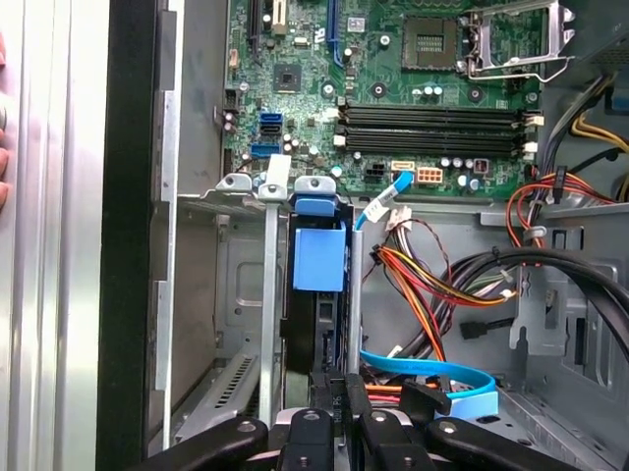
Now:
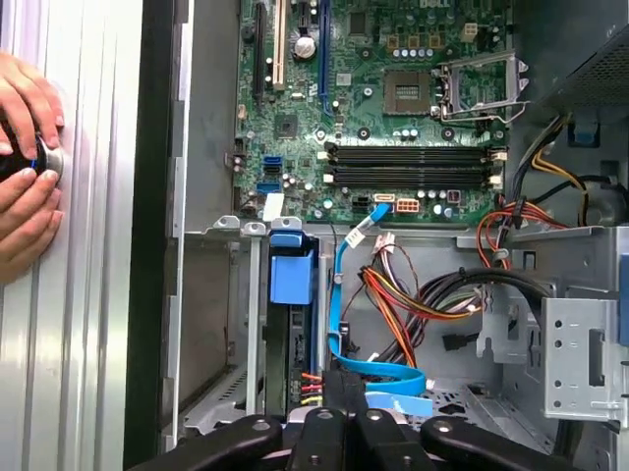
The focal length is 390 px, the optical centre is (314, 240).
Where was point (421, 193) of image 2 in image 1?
[445, 161]
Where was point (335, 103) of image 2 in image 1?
[347, 51]
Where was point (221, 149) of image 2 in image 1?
[210, 101]
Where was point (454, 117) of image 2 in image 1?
[483, 74]
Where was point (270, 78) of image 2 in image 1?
[269, 18]
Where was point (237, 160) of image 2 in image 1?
[228, 116]
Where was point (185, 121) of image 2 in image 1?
[178, 41]
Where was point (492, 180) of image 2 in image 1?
[528, 147]
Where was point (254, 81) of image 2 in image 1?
[249, 21]
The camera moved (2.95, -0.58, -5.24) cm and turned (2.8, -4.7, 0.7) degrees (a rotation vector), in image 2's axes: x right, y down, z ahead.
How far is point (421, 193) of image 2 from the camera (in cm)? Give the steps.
Match in image 1: (445, 161)
Lens distortion: small
With the camera's turn undone = (445, 161) rotated by (-2.8, 4.7, -0.7) degrees = (479, 177)
Disparity in x = 479 − 421 = 58 px
Pixels from centre = 479 − 314 = 165 px
Depth = (focal length × move right − pixels from centre × move ahead) / disparity = (390 × 2.95 − 165 × (-5.24)) / 58 = (1150.5 − (-864.6)) / 58 = 2015.1 / 58 = 34.7 cm
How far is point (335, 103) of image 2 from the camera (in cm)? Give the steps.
Match in image 1: (347, 51)
Lens distortion: small
With the camera's turn undone = (347, 51) rotated by (-2.8, 4.7, -0.7) degrees = (376, 72)
Disparity in x = 376 − 335 = 41 px
Pixels from centre = 376 − 314 = 62 px
Depth = (focal length × move right − pixels from centre × move ahead) / disparity = (390 × 2.95 − 62 × (-5.24)) / 41 = (1150.5 − (-324.88)) / 41 = 1475.38 / 41 = 36.0 cm
